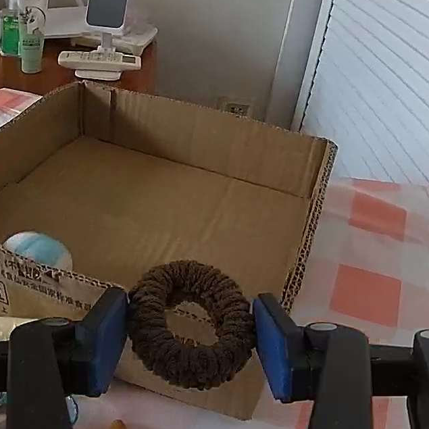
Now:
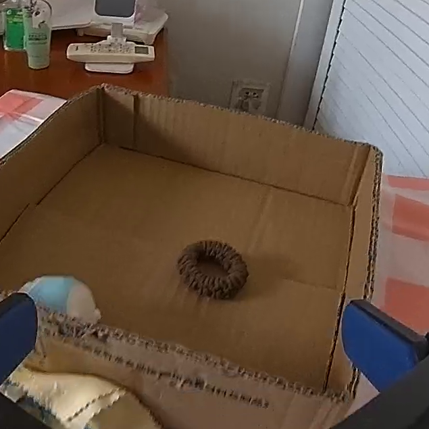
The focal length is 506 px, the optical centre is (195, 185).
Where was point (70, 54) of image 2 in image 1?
[61, 60]
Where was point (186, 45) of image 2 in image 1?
[176, 61]
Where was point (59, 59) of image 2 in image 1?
[51, 65]
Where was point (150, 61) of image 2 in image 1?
[137, 70]
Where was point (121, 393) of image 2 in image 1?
hidden
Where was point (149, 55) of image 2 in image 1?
[136, 64]
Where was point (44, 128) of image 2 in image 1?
[26, 114]
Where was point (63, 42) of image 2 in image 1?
[56, 50]
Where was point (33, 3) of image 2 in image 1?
[28, 11]
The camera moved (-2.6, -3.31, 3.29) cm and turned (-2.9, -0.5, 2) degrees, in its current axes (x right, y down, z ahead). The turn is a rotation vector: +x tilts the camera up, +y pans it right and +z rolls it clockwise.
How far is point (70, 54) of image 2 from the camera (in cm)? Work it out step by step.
Same point in image 1: (61, 60)
Lens distortion: too large to triangulate
Depth by eye ≈ 73.3 cm
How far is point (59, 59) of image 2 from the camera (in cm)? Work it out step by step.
Same point in image 1: (51, 65)
Lens distortion: too large to triangulate
Depth by eye ≈ 77.2 cm
